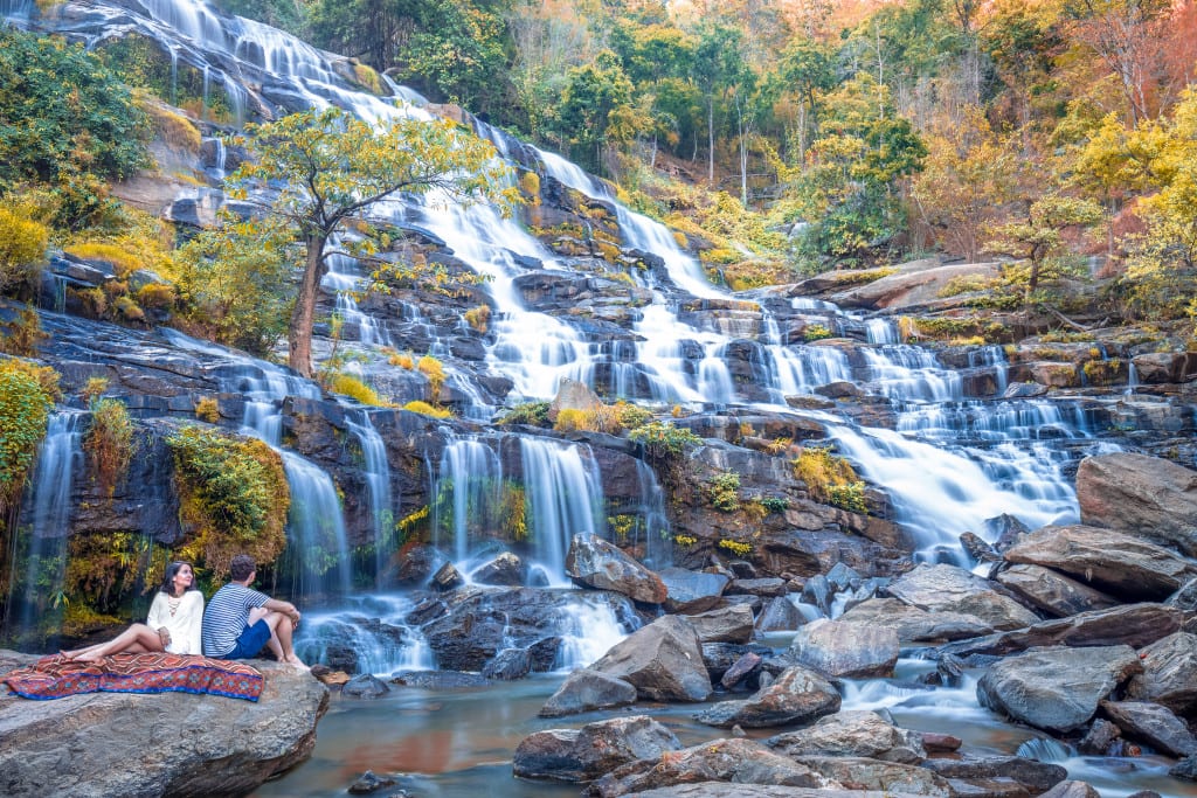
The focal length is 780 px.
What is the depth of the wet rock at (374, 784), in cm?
571.9
